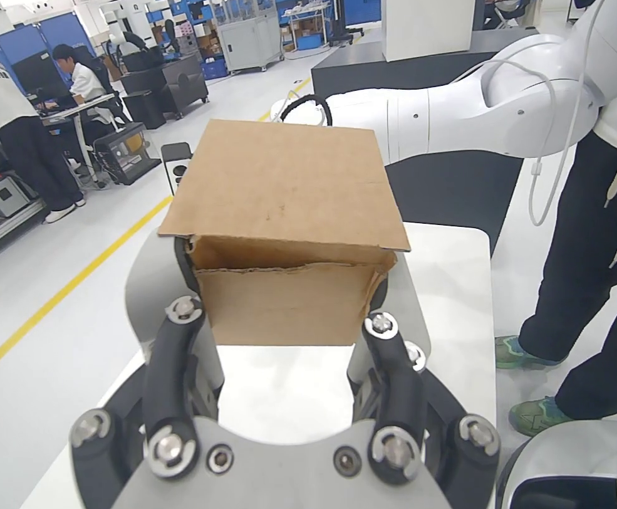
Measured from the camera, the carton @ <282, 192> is eleven centimetres away.
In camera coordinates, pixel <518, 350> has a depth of one hundred three centimetres.
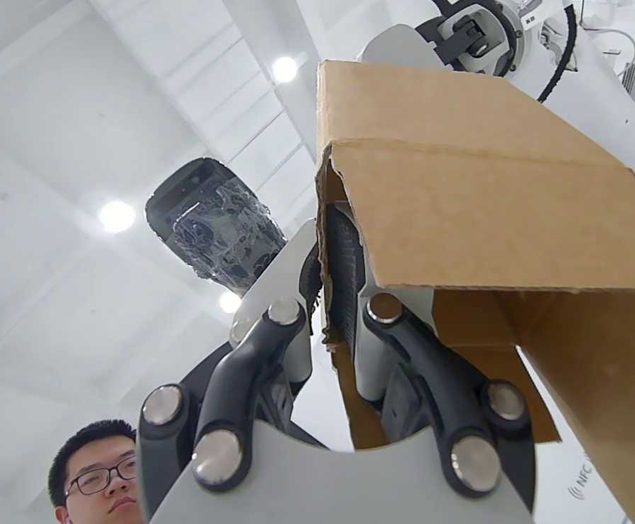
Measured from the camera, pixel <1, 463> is three hundred twenty-six centimetres away.
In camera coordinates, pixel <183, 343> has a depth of three hundred seventy-one centimetres.
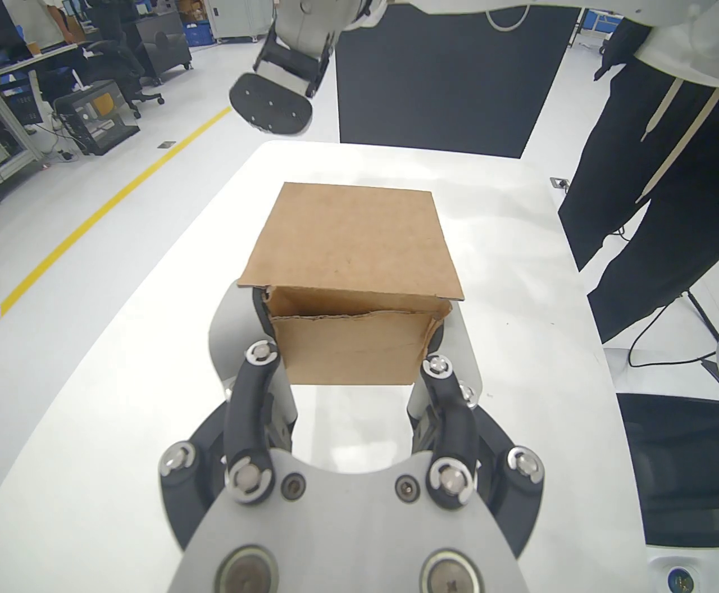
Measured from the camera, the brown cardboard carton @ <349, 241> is eleven centimetres away.
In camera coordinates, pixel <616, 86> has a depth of forty-nine centimetres.
